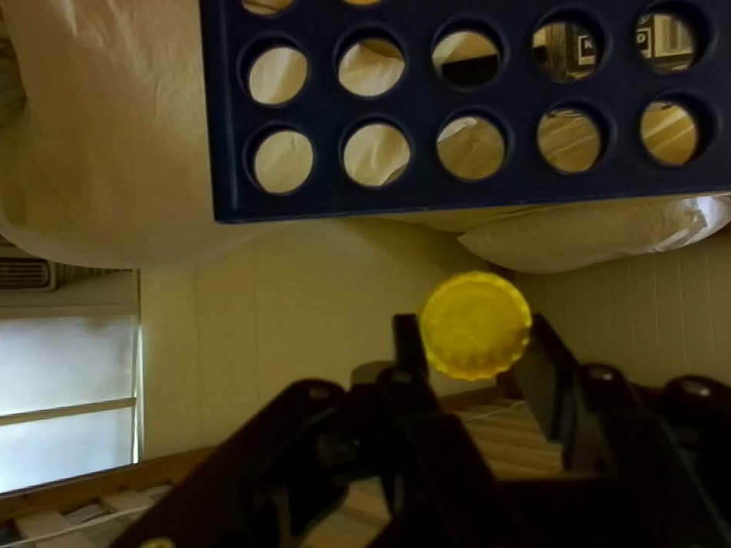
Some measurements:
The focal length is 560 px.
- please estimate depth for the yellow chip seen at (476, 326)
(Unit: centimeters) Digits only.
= 15.9
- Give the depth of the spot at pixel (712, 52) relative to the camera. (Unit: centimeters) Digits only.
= 18.6
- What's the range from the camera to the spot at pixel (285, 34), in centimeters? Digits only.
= 19.7
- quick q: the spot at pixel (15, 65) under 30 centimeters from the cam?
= No.
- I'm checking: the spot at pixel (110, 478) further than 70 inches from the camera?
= No.
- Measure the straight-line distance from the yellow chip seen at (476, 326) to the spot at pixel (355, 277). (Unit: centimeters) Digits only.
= 152.8
